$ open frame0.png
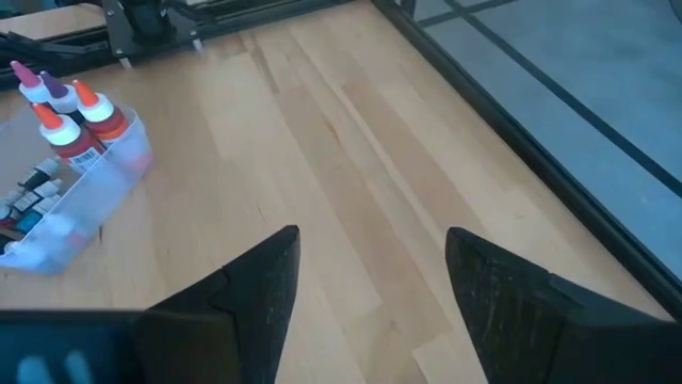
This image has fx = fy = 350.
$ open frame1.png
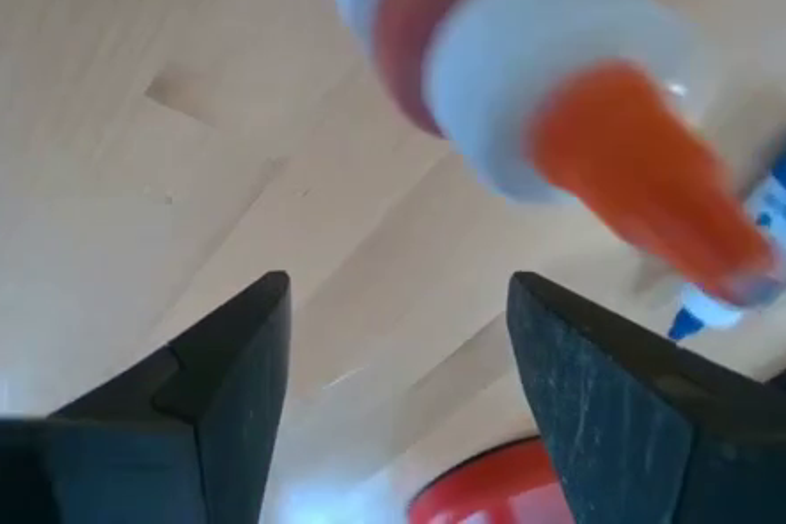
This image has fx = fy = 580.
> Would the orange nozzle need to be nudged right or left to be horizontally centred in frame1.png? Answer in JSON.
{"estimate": "left"}
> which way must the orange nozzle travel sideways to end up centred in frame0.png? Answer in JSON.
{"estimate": "right"}
